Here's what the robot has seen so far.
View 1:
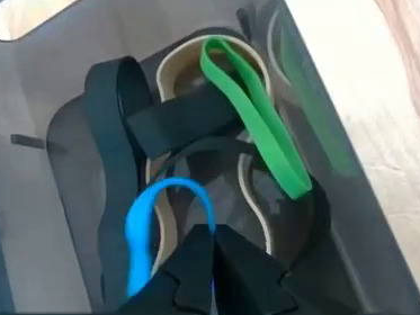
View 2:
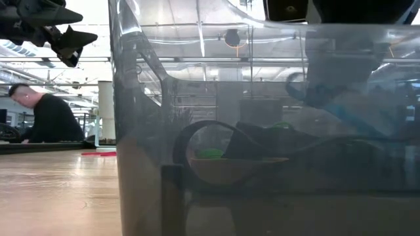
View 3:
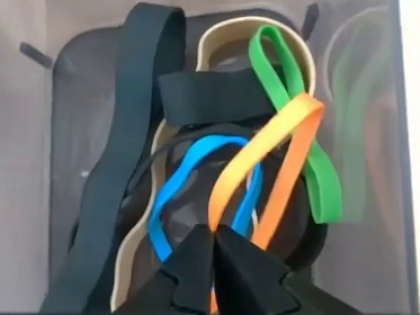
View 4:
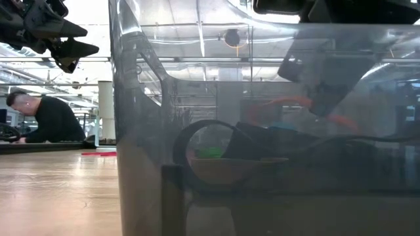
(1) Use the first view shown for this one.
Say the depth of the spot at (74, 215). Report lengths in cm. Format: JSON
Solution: {"value_cm": 18.1}
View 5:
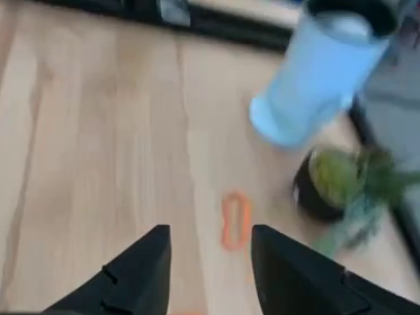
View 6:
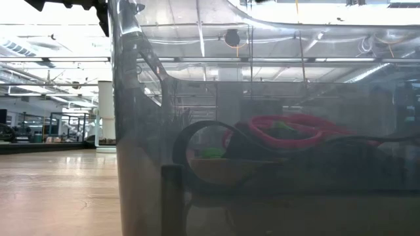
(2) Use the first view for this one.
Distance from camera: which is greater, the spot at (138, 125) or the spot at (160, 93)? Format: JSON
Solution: {"value": "spot at (160, 93)"}
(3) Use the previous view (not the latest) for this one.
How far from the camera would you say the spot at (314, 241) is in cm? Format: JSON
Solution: {"value_cm": 46.2}
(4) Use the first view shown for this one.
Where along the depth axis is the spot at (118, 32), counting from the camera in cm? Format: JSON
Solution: {"value_cm": 18.8}
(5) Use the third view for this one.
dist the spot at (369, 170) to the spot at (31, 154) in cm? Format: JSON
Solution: {"value_cm": 15.2}
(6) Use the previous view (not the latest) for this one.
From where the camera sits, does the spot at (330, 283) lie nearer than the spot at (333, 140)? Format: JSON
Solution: {"value": true}
